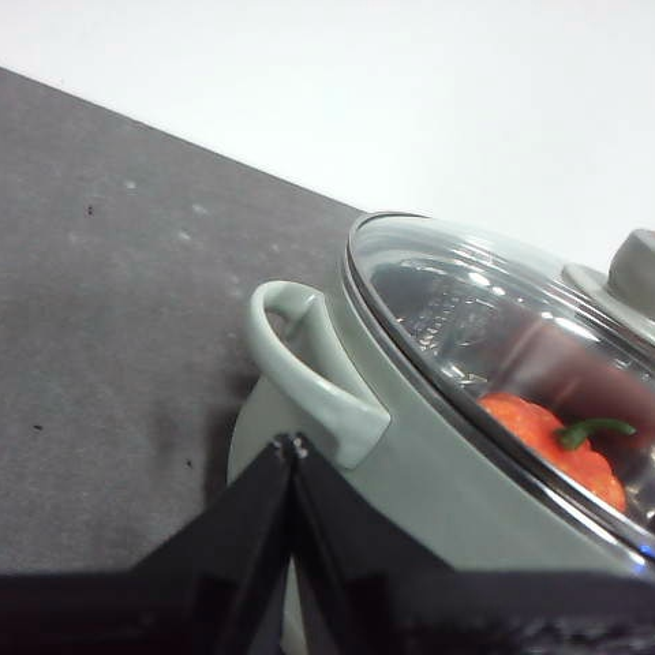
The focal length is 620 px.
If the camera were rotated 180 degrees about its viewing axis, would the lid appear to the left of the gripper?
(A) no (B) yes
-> (B)
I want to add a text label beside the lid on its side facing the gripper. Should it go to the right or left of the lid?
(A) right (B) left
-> (B)
